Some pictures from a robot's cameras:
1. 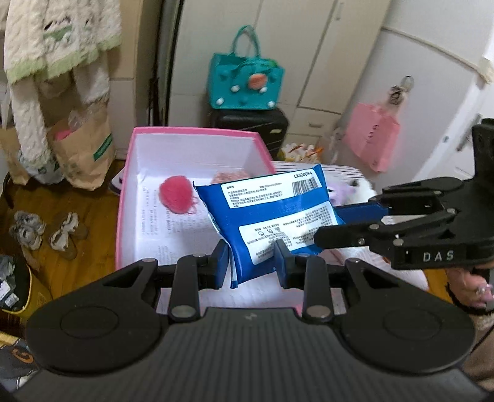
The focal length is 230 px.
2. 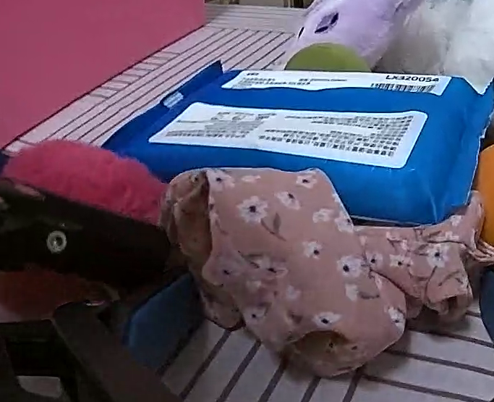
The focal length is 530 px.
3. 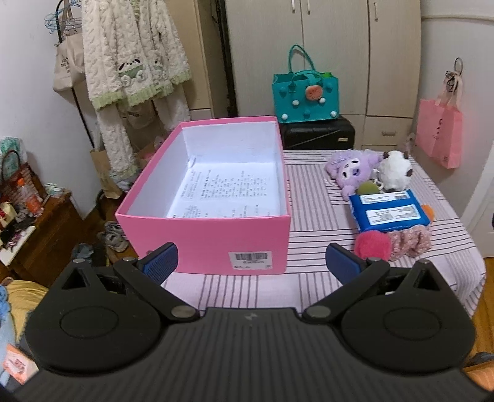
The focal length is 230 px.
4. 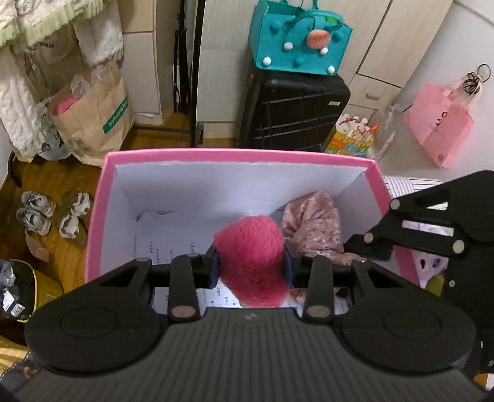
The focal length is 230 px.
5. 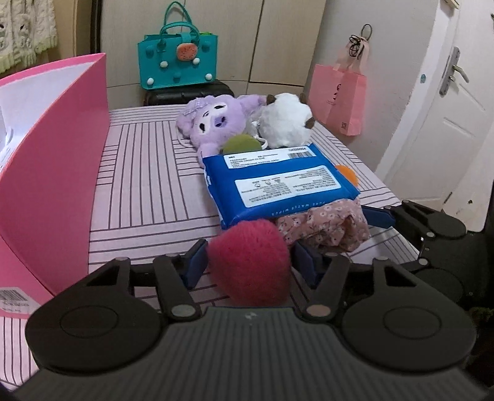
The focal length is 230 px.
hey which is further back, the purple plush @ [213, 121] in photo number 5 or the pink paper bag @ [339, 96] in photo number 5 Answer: pink paper bag
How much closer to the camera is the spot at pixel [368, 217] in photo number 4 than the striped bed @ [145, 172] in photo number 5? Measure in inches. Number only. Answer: 2.0
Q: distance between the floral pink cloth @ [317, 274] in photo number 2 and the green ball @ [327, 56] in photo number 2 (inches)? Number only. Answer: 5.8
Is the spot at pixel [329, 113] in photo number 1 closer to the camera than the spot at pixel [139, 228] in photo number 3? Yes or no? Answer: no
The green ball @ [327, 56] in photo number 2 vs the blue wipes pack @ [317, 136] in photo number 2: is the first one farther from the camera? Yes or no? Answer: yes
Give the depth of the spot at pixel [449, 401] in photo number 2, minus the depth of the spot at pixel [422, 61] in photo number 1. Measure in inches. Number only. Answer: -23.7
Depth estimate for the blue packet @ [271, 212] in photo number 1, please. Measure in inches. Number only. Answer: 6.9
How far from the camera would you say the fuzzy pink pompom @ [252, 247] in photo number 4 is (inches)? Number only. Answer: 4.8
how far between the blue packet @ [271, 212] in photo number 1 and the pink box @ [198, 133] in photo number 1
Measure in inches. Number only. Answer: 9.2
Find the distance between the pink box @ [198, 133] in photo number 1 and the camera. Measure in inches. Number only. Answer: 14.0
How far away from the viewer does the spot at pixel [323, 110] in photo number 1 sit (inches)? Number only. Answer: 50.2
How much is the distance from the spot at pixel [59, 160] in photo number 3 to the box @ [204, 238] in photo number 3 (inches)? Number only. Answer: 52.8
